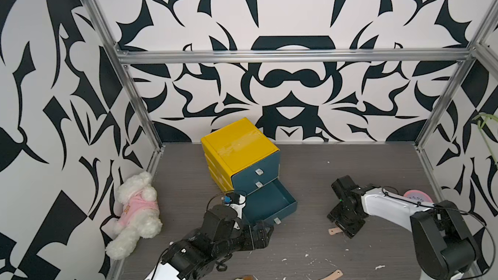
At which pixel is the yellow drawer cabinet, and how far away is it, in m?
(228, 153), 0.857 m
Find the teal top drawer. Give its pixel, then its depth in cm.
(251, 173), 86.6 cm
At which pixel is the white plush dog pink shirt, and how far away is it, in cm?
(139, 216), 89.6 cm
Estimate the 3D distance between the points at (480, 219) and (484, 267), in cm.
15.4
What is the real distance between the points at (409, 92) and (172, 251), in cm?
100.8
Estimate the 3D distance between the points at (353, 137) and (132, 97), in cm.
92.0
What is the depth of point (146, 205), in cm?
91.9
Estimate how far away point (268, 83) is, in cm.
104.6
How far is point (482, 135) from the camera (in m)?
0.886
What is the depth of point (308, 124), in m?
1.197
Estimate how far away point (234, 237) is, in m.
0.654
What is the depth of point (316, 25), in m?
0.882
